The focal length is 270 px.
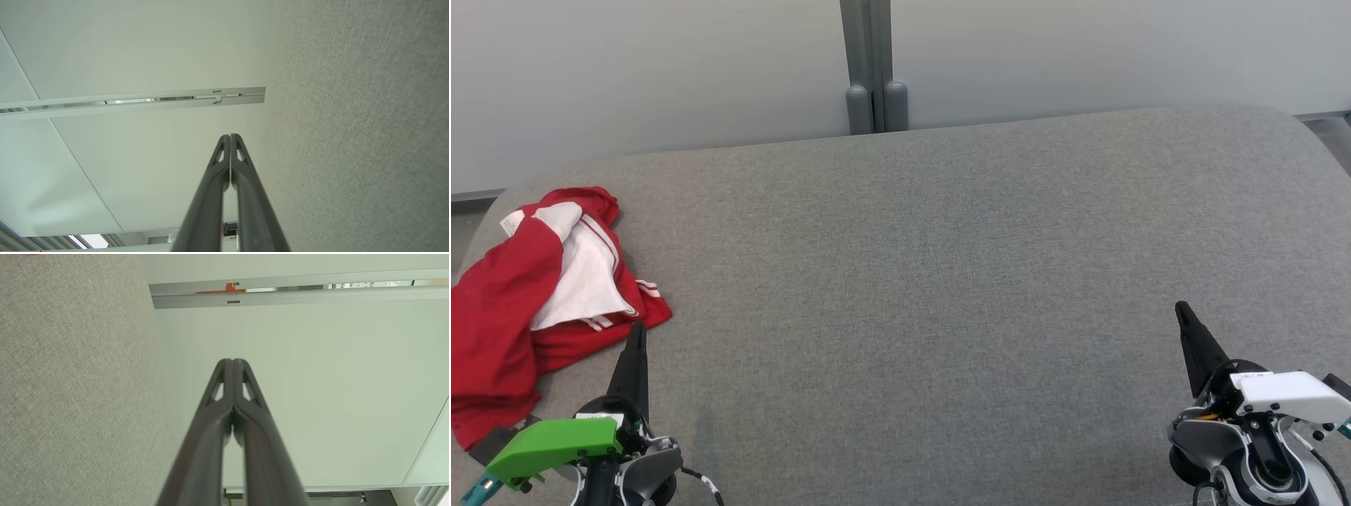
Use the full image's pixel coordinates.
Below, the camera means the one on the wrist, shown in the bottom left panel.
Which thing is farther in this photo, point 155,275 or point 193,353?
point 193,353

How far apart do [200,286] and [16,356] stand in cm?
58.8

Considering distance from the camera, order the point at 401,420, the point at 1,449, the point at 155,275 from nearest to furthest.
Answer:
the point at 1,449 → the point at 155,275 → the point at 401,420

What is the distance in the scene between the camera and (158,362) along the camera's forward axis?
419 millimetres

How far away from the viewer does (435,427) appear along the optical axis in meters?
0.965

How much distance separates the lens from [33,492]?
0.608ft

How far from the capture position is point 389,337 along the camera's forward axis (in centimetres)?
75.6

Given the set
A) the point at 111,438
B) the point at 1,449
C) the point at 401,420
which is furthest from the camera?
the point at 401,420

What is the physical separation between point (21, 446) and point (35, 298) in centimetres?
10.1

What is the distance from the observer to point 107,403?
0.880 feet

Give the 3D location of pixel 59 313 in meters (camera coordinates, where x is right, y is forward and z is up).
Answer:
(-0.129, 0.198, 0.052)

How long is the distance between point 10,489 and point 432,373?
1038 mm

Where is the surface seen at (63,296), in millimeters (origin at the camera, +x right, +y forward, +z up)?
(-129, 201, 67)

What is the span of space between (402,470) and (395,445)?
179 mm

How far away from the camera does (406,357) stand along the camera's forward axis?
793mm

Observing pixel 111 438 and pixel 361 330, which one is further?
pixel 361 330

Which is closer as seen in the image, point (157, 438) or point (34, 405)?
point (34, 405)

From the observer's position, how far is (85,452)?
9.37 inches

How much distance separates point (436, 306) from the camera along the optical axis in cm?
68.7

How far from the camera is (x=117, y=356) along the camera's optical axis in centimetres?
28.5

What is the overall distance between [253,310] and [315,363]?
269 millimetres

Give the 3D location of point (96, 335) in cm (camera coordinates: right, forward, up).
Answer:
(-12.2, 24.5, 4.3)

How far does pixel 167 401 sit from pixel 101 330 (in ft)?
0.739
